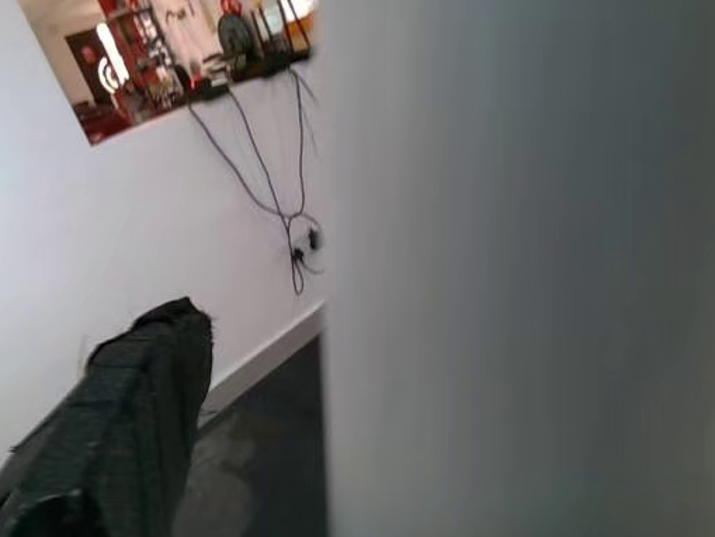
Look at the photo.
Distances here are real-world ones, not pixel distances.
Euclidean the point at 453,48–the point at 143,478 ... 2.4 inches
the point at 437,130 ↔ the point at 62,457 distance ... 2.1 inches
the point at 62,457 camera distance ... 2.5 inches
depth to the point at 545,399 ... 1.9 inches
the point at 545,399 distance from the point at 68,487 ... 1.9 inches
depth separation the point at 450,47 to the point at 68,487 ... 0.8 inches
